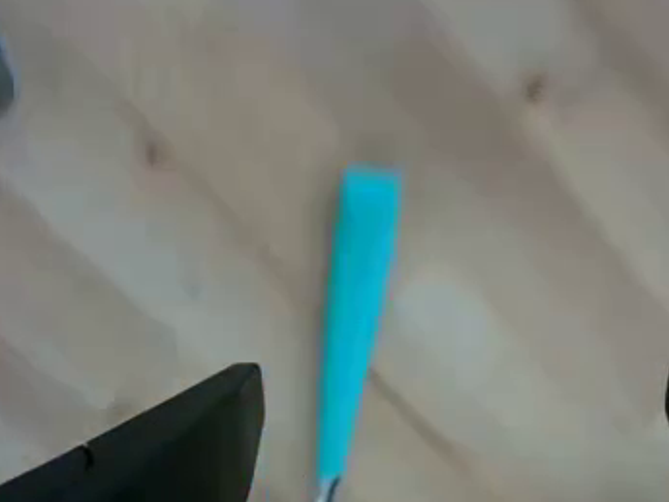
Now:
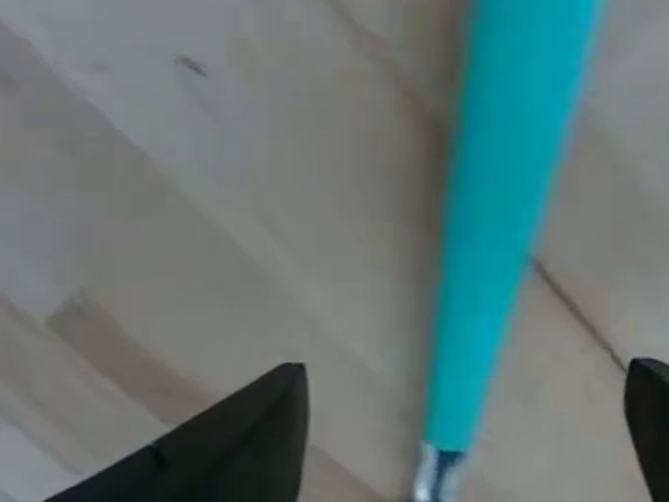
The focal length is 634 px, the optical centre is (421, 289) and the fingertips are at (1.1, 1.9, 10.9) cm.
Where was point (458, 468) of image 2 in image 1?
[338, 487]
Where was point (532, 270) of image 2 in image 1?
[372, 376]
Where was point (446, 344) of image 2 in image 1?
[325, 420]
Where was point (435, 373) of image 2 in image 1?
[320, 435]
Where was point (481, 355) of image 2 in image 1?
[344, 425]
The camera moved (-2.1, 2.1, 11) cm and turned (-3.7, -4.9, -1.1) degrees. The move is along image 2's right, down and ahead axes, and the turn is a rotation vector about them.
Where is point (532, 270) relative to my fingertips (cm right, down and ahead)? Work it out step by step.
Match in image 1: (372, 376)
Lens distortion: small
Without the rotation = (372, 376) rotated by (3.7, 4.9, 1.1) degrees = (425, 334)
Disparity in x = 425 - 532 = -107 px
Pixels from centre = 425 - 421 = 4 px
Depth = (focal length * move right - pixels from centre * move ahead) / disparity = (634 * (-2.1) - 4 * 11) / (-107) = (-1331.4 - 44) / (-107) = -1375.4 / (-107) = 12.9 cm
Right of the camera = (x - centre x) * depth / focal length = (532 - 421) * 12.9 / 634 = 2.3 cm
Down from the camera = (y - centre y) * depth / focal length = (270 - 289) * 12.9 / 634 = -0.4 cm
Offset = (right, down, depth) - fingertips = (2.3, -0.4, 12.9) - (1.1, 1.9, 10.9) = (1.2, -2.3, 2.0) cm
Between the fingers? no
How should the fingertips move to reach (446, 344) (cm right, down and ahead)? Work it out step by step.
Match in image 1: (325, 420)
Lens distortion: too large to triangulate
Depth ≈ 11.3 cm
Right of the camera = (x - centre x) * depth / focal length = (446 - 421) * 11.3 / 634 = 0.4 cm
Down from the camera = (y - centre y) * depth / focal length = (344 - 289) * 11.3 / 634 = 1.0 cm
Offset = (right, down, depth) - fingertips = (0.4, 1.0, 11.3) - (1.1, 1.9, 10.9) = (-0.7, -0.9, 0.4) cm
Between the fingers? maybe
